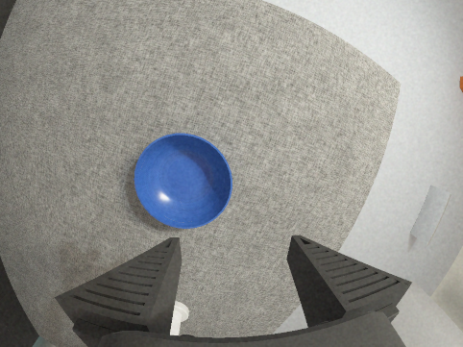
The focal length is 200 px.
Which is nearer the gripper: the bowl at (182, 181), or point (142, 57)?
bowl
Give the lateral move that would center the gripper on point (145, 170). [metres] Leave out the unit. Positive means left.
0.138
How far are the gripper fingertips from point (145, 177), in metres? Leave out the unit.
0.281
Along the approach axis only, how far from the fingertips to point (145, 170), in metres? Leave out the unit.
0.241
